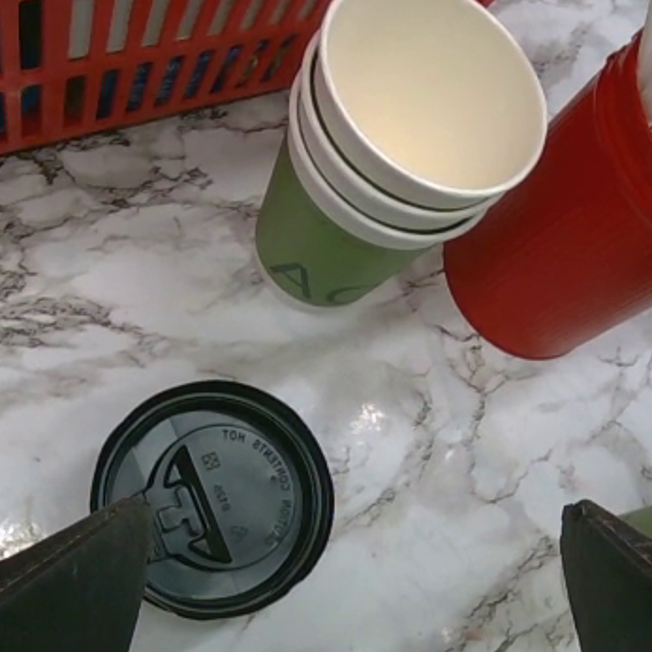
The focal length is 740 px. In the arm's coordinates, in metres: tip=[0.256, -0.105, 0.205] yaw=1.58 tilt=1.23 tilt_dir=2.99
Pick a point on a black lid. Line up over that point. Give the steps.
Black lid: pixel (226, 466)
Where the gripper would land: (204, 588)
Gap right in the image ~ 0.004 m
Gap up in the image ~ 0.048 m
Image right, in the arm's axes = (cos(yaw), sin(yaw)) = (cos(1.58), sin(1.58)) = (-0.009, 1.000)
Image up, in the arm's axes = (-sin(yaw), cos(yaw)) = (-1.000, -0.009)
Move = gap right * image right + gap up * image up = 0.004 * (-0.009, 1.000) + 0.048 * (-1.000, -0.009) = (-0.048, 0.004) m
Goal = tip + move = (0.256, -0.105) + (-0.048, 0.004) = (0.208, -0.101) m
Length of the move = sqrt((-0.048)**2 + 0.004**2) = 0.048 m
Lined up to begin with (within 0.02 m)? 0.048 >= 0.02, so no
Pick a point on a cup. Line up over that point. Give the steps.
Cup: pixel (431, 104)
Where the gripper would land: (204, 588)
Gap right in the image ~ 0.046 m
Gap up in the image ~ 0.159 m
Image right, in the arm's axes = (cos(yaw), sin(yaw)) = (cos(1.58), sin(1.58)) = (-0.009, 1.000)
Image up, in the arm's axes = (-sin(yaw), cos(yaw)) = (-1.000, -0.009)
Move = gap right * image right + gap up * image up = 0.046 * (-0.009, 1.000) + 0.159 * (-1.000, -0.009) = (-0.159, 0.045) m
Goal = tip + move = (0.256, -0.105) + (-0.159, 0.045) = (0.097, -0.060) m
Length of the move = sqrt((-0.159)**2 + 0.045**2) = 0.165 m
Lined up to begin with (within 0.02 m)? 0.165 >= 0.02, so no
